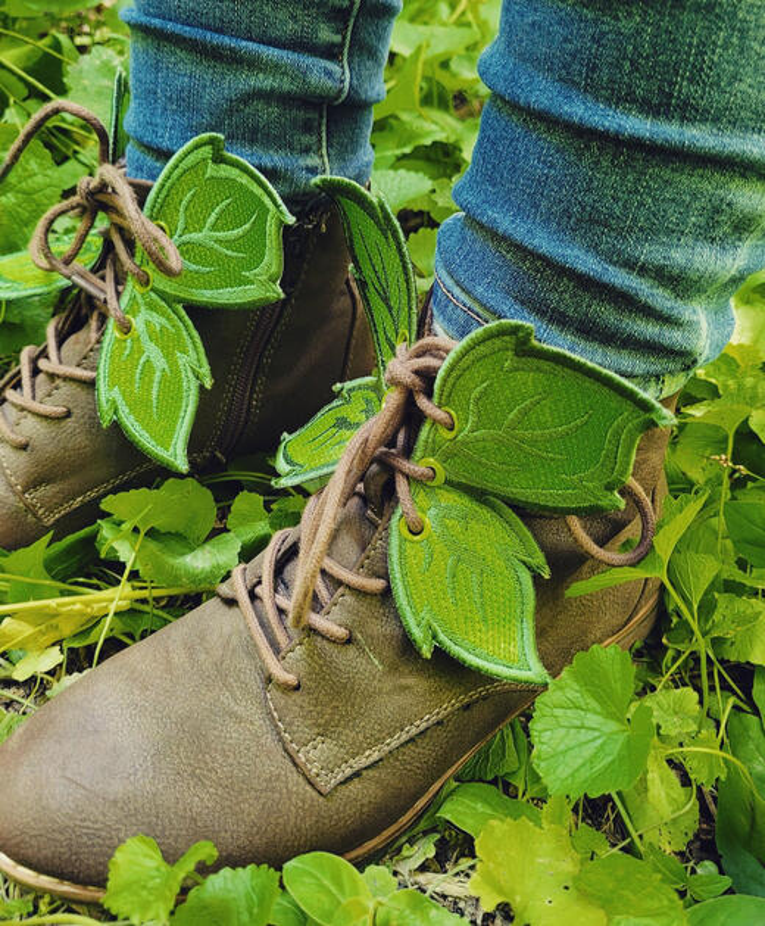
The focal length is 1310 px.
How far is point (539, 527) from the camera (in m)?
0.440
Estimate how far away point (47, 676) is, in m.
0.515
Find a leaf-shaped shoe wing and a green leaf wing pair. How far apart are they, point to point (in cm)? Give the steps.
Leaf-shaped shoe wing: at (537, 424), depth ≈ 40.8 cm
Green leaf wing pair: at (497, 465), depth ≈ 41.9 cm
Offset across the image ≈ 1.7 cm
Depth offset = 41.9 - 40.8 = 1.1 cm
Total distance = √(offset across the image² + depth offset²) = √(1.7² + 1.1²) = 2.0 cm
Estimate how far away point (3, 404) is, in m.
0.562
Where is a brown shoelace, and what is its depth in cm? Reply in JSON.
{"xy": [337, 496], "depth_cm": 42.5}
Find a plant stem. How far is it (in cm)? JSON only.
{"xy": [627, 822], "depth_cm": 47.0}
